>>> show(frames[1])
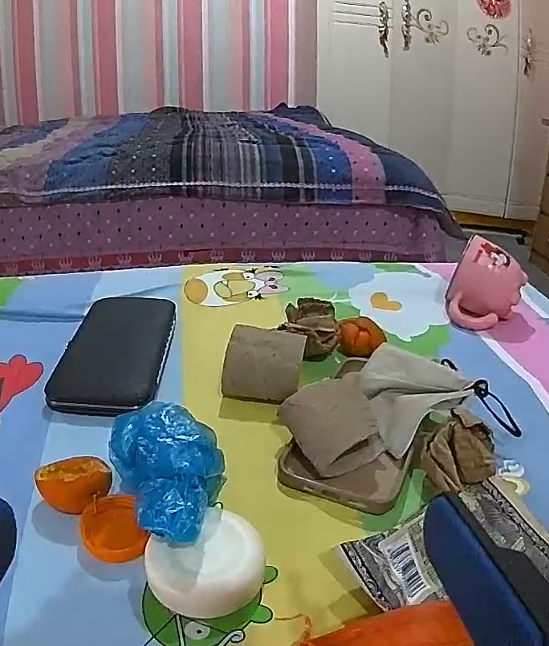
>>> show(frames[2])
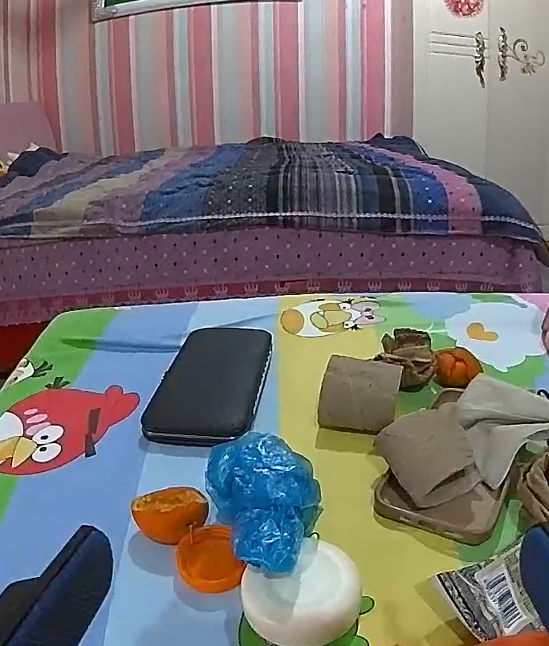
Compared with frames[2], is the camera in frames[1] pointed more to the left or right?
Right.
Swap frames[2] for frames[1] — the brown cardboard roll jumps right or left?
Left.
